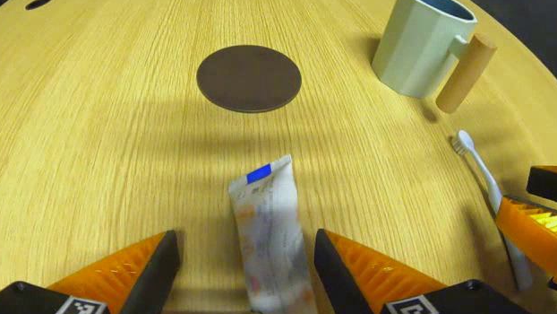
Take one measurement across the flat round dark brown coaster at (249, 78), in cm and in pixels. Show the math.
Actual size: about 9.6 cm
Opposite edges: (196, 79), (302, 79)
Size in the image = 302 - 196 = 106 px
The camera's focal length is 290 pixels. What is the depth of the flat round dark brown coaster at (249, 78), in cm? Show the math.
Depth = focal length * actual size / size in the image = 290 * 9.6 / 106 = 26.3 cm
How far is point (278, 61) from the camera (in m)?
0.272
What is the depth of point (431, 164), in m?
0.199
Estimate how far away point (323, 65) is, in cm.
27.6
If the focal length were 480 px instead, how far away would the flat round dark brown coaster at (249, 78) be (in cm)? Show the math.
Depth = focal length * actual size / size in the image = 480 * 9.6 / 106 = 43.5 cm
